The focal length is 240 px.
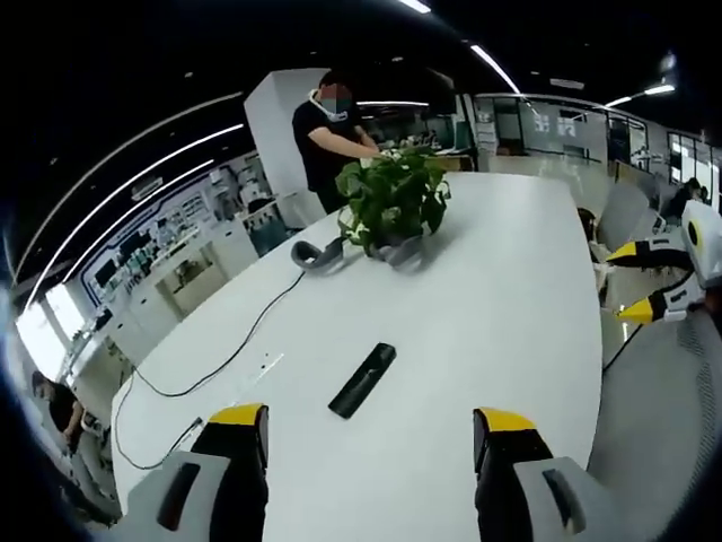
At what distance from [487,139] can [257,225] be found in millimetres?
5520

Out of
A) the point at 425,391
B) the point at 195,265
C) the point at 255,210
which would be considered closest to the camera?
the point at 425,391

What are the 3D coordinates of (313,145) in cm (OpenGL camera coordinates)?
(-34.2, 82.3, -113.5)

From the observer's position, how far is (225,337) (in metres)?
0.570

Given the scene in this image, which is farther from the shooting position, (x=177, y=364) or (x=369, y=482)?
(x=177, y=364)

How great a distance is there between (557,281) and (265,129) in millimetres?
3400

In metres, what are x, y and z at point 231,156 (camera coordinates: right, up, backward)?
(-2.761, 2.617, -3.491)

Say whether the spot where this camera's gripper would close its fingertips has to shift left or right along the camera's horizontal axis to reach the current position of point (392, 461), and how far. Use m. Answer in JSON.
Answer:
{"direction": "right", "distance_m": 0.027}

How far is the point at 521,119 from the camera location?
375.9 centimetres

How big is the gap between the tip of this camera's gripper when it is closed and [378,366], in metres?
0.265

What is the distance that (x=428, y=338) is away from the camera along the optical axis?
0.409 meters

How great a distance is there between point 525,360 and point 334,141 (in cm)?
124.3

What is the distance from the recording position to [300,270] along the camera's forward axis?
0.755m

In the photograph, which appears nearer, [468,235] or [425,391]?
[425,391]

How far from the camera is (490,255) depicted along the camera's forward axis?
55.5 cm

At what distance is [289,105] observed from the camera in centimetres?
203.3

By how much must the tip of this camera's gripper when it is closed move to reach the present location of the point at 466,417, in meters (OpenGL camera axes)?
(0.130, -0.123, -0.152)

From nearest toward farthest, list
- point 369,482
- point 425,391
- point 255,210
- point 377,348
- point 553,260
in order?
point 369,482
point 425,391
point 377,348
point 553,260
point 255,210

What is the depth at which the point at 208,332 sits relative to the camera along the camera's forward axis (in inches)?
24.11

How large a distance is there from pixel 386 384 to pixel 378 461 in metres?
0.127

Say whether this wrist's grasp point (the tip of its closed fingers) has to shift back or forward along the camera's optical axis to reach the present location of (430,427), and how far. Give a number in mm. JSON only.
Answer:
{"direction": "forward", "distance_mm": 157}

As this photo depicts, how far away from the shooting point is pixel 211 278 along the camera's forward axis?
269.6 cm

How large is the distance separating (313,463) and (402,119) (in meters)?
5.276

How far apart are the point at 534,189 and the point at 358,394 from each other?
1.173 m

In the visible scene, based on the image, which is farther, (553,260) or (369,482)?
(553,260)

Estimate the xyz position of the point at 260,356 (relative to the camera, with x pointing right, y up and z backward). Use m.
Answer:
(-0.254, -0.146, -0.476)

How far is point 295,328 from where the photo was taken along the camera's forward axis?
1.728 feet
